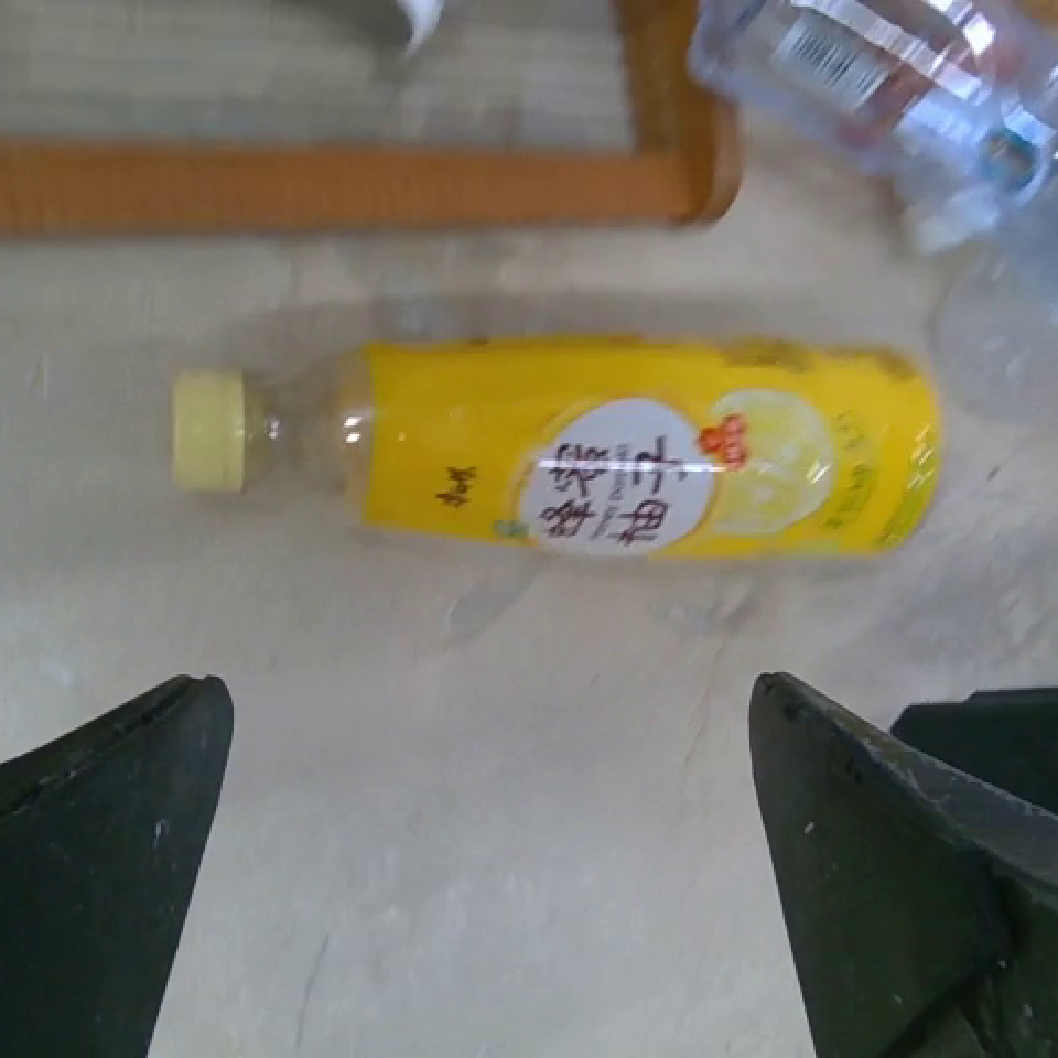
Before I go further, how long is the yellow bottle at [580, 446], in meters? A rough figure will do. 0.21 meters.
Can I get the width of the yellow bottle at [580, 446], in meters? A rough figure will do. 0.06 meters.
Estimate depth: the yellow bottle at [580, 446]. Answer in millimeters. 240 millimeters.
